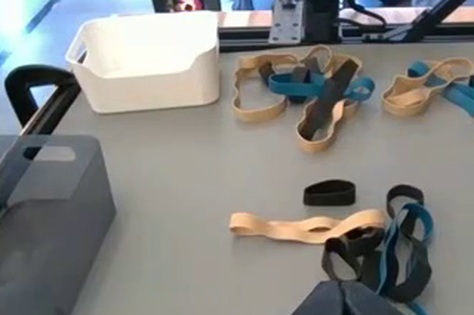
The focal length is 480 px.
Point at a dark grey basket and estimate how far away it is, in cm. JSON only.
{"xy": [12, 290], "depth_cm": 36.0}
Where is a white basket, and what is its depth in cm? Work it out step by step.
Pixel: (174, 71)
Endpoints: (72, 67), (217, 57)
Size in the image = sqrt((217 - 72)^2 + (67 - 57)^2) = 145 px
Physical size ≈ 18.4 cm
Depth = focal length * physical size / size in the image = 480 * 18.4 / 145 = 60.9 cm
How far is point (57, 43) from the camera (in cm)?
280.5
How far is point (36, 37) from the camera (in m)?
2.88
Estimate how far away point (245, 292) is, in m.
0.43
